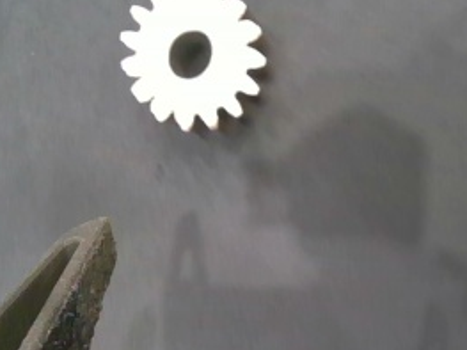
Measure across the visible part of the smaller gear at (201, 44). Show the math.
Actual size: about 4.0 cm
Endpoints: (145, 101), (242, 5)
Size in pixels = sqrt((242 - 145)^2 + (101 - 5)^2) = 136 px
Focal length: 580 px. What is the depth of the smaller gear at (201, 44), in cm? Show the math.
Distance from the camera = focal length * actual size / size in pixels = 580 * 4.0 / 136 = 17.1 cm
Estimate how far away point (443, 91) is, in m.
0.187
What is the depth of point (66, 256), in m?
0.108
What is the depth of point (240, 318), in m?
0.209
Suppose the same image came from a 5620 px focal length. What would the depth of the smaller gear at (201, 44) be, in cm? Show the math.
Distance from the camera = focal length * actual size / size in pixels = 5620 * 4.0 / 136 = 165.3 cm
